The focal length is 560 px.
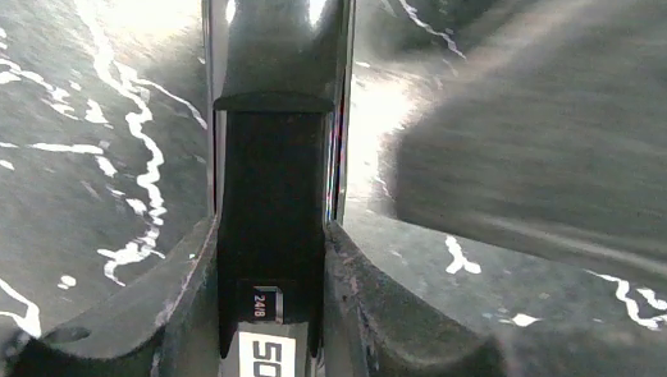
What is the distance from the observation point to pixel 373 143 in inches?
6.79

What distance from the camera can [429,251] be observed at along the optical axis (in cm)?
18.6

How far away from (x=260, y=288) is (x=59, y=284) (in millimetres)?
80

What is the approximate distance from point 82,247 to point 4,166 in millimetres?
32

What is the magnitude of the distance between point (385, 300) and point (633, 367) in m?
0.057

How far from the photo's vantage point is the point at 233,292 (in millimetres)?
120

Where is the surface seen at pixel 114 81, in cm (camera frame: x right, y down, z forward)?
(-6.2, -3.1, 15.1)

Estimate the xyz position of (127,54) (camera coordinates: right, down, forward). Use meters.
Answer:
(-0.058, -0.038, 0.150)

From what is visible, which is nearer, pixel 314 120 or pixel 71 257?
pixel 314 120

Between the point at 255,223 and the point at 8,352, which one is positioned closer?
the point at 8,352

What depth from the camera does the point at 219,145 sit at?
0.111 meters

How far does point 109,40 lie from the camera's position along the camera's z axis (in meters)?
0.148

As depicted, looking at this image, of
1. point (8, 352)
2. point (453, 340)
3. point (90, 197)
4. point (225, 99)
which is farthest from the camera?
point (90, 197)

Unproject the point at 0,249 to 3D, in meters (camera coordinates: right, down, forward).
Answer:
(-0.099, 0.018, 0.156)

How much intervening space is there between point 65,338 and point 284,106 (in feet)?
0.187

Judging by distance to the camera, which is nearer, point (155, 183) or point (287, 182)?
point (287, 182)

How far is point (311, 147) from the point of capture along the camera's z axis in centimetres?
11.0

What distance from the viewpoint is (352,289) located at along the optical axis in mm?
95

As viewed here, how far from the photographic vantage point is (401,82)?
169 millimetres

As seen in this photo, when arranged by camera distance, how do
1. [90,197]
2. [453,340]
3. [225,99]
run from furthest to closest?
1. [90,197]
2. [225,99]
3. [453,340]

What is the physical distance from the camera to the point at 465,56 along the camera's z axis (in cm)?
17.1

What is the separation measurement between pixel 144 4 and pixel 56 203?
0.064 m

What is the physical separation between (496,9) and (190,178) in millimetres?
105
